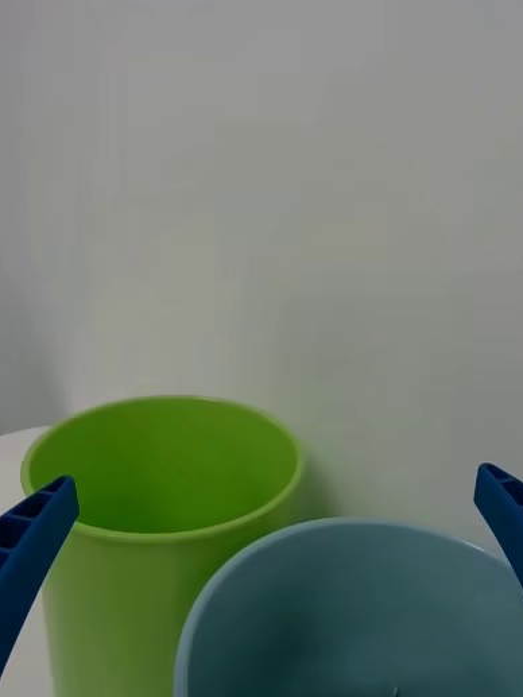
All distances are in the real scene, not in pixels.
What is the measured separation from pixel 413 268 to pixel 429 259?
0.01 metres

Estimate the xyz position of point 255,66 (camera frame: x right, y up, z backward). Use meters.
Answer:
(-0.004, 0.194, -0.357)

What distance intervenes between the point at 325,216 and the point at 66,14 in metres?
0.45

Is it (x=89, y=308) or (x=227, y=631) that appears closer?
(x=227, y=631)

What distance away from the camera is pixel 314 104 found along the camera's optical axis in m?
0.32

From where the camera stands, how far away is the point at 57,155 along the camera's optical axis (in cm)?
66.8

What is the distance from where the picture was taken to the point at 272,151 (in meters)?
0.36

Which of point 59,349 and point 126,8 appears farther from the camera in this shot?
point 59,349

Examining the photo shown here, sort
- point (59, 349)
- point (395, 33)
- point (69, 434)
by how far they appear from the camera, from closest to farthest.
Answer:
1. point (395, 33)
2. point (69, 434)
3. point (59, 349)

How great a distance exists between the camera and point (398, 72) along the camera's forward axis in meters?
0.27

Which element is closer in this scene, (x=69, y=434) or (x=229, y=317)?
(x=69, y=434)

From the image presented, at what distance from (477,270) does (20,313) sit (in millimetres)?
854

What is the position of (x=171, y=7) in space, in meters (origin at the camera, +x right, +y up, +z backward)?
(-0.073, 0.277, -0.421)

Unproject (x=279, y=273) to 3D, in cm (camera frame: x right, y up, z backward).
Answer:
(1.3, 5.3, -37.3)

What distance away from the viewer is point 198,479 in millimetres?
420

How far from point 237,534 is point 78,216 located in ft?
1.64

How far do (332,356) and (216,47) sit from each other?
0.24m

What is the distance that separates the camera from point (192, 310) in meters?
0.48

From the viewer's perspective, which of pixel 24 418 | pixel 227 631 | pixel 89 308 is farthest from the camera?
pixel 24 418

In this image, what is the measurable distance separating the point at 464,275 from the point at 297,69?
173mm

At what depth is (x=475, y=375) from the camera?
0.27 metres

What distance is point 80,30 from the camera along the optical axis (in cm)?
55.6

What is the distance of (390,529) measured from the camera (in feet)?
0.87
